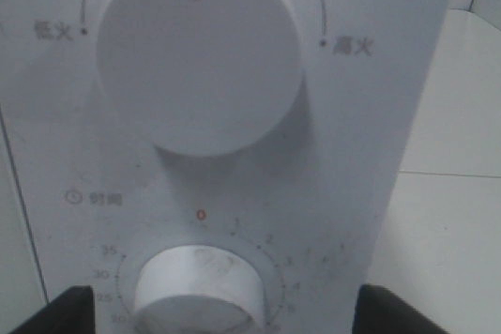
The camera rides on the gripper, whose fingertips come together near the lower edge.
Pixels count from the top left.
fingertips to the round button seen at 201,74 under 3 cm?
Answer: No
